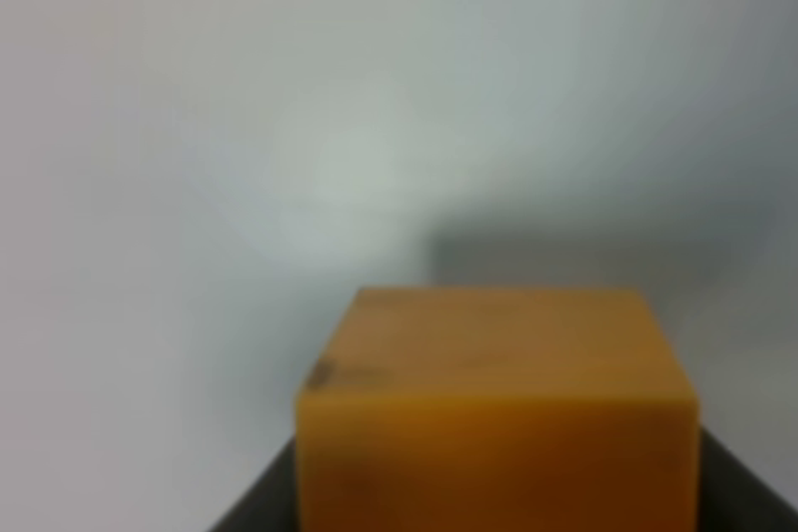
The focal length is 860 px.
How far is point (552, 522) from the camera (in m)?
0.101
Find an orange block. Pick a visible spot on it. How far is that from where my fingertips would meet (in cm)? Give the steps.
Where the fingertips would meet: pixel (476, 461), depth ≈ 12.0 cm
Orange block: pixel (498, 437), depth ≈ 9.9 cm
Ahead = object depth − fingertip depth = 9.9 − 12.0 = -2.1 cm
Right of the fingertips ≈ 0.2 cm
Down from the fingertips ≈ -0.8 cm
Straight-line distance = √(ahead² + right² + down²) = √((-2.1)² + 0.2² + (-0.8)²) = 2.3 cm
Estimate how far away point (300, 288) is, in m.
0.152
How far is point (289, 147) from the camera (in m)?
0.146
